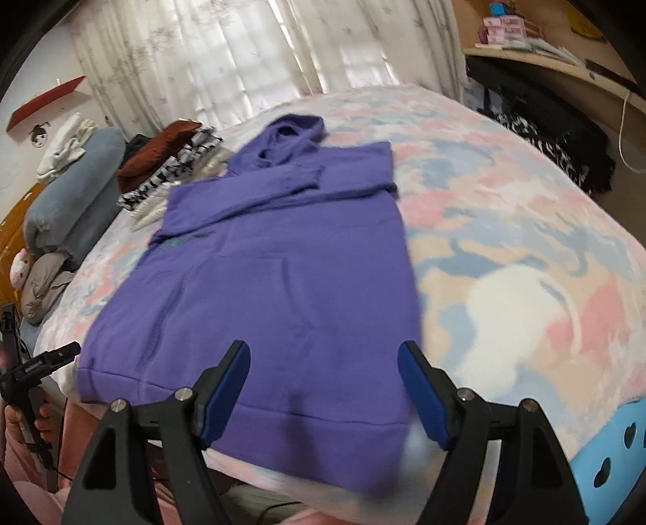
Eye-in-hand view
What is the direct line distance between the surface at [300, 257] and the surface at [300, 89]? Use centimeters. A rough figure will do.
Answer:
139 cm.
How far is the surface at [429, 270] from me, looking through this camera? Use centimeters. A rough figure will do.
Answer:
21 cm.
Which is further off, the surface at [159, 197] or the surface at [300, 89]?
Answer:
The surface at [300, 89].
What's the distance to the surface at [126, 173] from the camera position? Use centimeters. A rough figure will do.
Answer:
47 cm.
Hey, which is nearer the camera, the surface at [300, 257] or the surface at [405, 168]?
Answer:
The surface at [300, 257].
